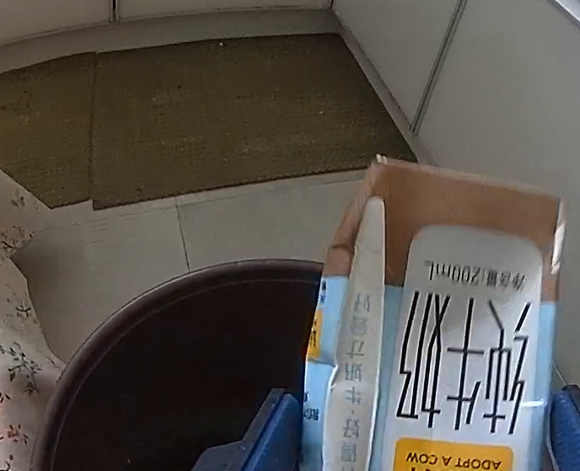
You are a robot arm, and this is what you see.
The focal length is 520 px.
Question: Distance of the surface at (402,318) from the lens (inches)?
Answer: Approximately 4.2 in.

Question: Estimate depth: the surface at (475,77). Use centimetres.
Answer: I'd estimate 53.6 cm.

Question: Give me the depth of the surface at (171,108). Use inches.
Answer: The camera is 32.1 in from the surface at (171,108).

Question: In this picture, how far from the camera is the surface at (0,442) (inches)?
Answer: About 9.4 in from the camera.

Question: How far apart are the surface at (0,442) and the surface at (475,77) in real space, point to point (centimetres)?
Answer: I'd say 55.3 cm.

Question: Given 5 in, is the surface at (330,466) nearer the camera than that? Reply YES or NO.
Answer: YES

